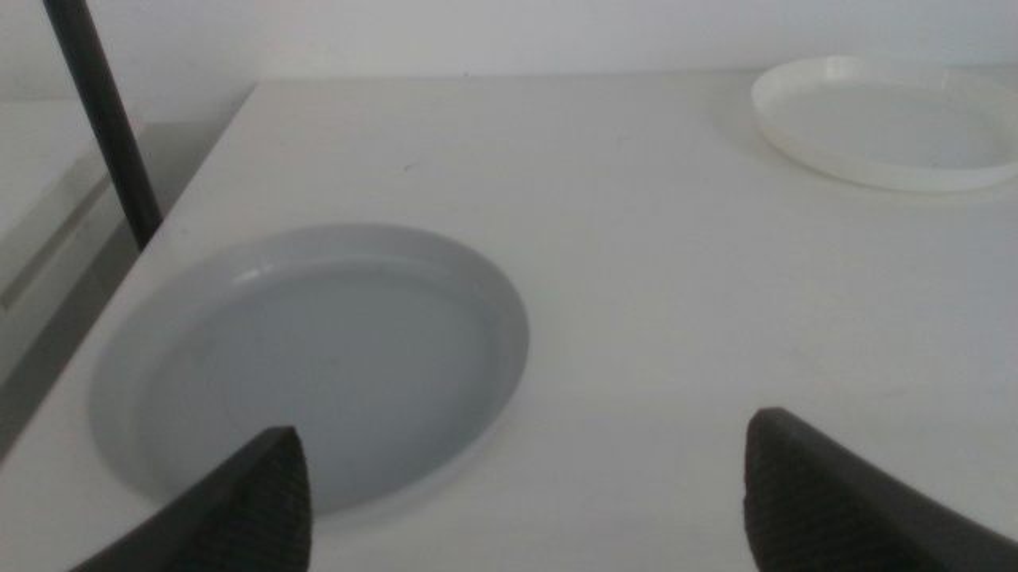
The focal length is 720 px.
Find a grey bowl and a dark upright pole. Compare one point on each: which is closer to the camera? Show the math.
Grey bowl: at (310, 364), depth ≈ 33.1 cm
Dark upright pole: at (104, 118), depth ≈ 39.0 cm
Compare the depths: 33.1 < 39.0
Answer: grey bowl
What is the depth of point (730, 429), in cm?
29.5
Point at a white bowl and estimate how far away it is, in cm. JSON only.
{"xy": [891, 118], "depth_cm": 53.6}
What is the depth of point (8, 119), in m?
0.55
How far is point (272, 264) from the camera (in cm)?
39.4
